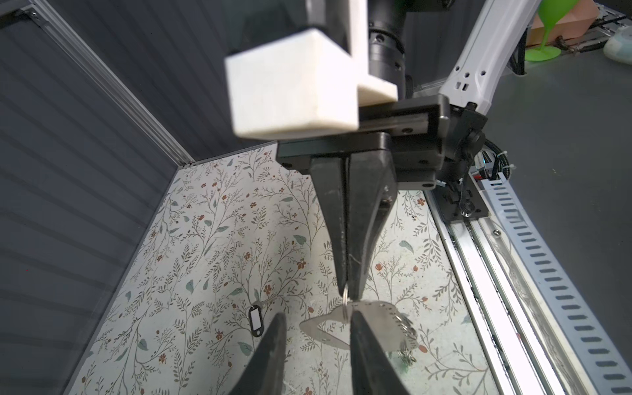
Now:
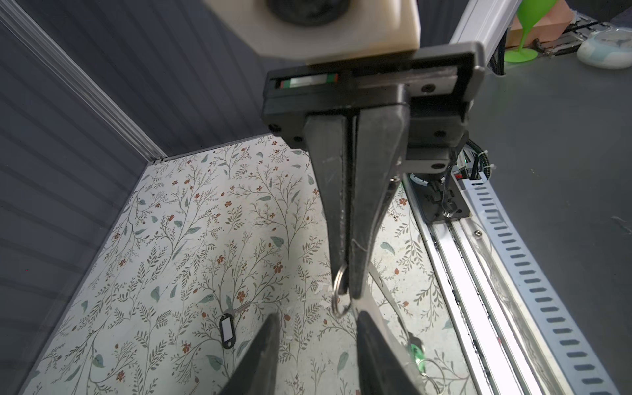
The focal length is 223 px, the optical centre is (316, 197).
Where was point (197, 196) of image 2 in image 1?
[224, 197]
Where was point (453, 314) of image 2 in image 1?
[472, 310]
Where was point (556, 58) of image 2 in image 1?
[581, 55]
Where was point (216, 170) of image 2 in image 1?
[240, 173]
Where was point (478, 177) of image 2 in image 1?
[497, 177]
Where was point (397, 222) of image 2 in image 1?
[415, 221]
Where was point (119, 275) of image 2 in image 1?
[157, 269]
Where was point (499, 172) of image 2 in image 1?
[520, 172]
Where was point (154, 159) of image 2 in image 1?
[183, 163]
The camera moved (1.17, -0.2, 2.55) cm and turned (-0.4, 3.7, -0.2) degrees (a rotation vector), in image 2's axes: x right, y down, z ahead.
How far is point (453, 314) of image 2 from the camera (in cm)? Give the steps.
Same point in image 1: (472, 310)
Lens distortion: small, but non-square pixels can throw off triangulation
Depth ≈ 29.9 cm
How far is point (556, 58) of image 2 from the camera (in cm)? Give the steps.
Same point in image 1: (581, 55)
Lens distortion: small, but non-square pixels can throw off triangulation
Depth ≈ 52.1 cm
